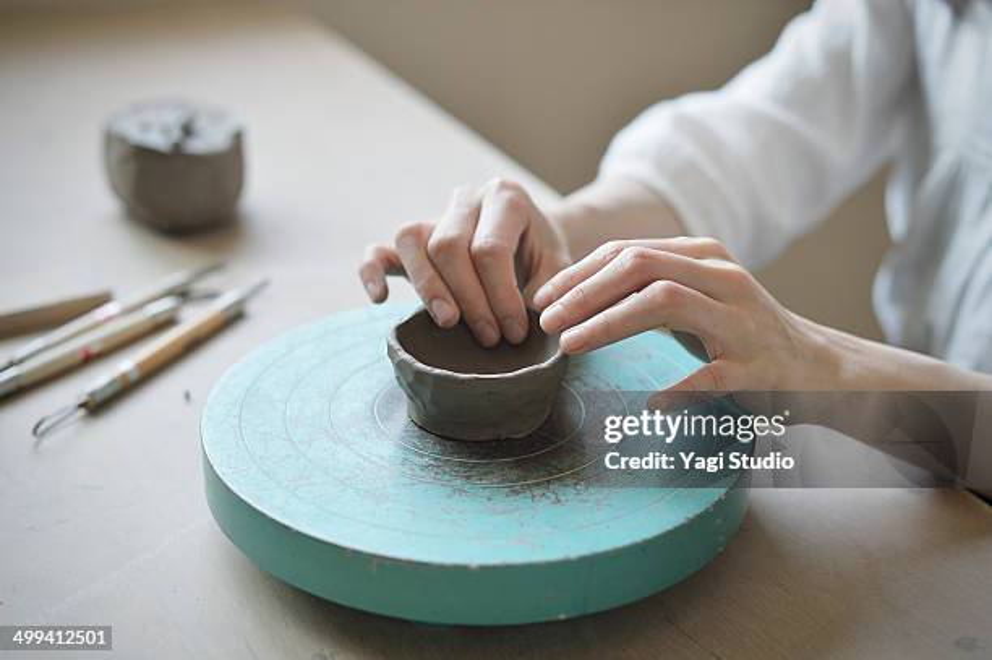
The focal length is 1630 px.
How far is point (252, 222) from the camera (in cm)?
102.2
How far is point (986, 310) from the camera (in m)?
0.946
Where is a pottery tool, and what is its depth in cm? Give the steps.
Pixel: (444, 495)
Endpoints: (206, 446), (731, 534)
Apparent size = sqrt((731 - 206)**2 + (534 - 446)**2) = 532 px
True size ~ 21.9 cm
Distance from the camera = focal length * true size / apparent size = 1630 * 21.9 / 532 = 67.1 cm
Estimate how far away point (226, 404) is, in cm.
72.9
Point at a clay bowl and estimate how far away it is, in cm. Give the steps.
Pixel: (475, 380)
Endpoints: (393, 364), (555, 394)
Apparent size = sqrt((555 - 393)**2 + (394 - 364)**2) = 165 px
True size ~ 7.2 cm
Distance from the camera = focal length * true size / apparent size = 1630 * 7.2 / 165 = 71.1 cm
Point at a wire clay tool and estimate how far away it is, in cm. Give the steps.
Pixel: (154, 355)
Endpoints: (34, 435), (268, 282)
Apparent size = sqrt((268 - 34)**2 + (435 - 282)**2) = 280 px
True size ~ 14.3 cm
Distance from the camera = focal length * true size / apparent size = 1630 * 14.3 / 280 = 83.2 cm
